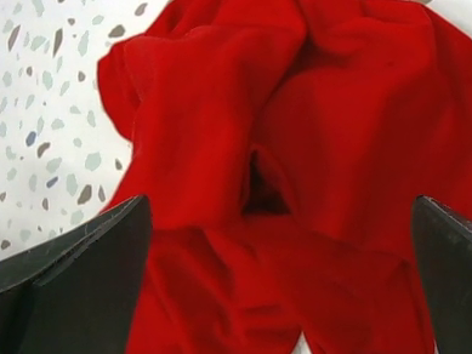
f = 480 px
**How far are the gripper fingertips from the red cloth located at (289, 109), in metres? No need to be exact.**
0.07 metres.

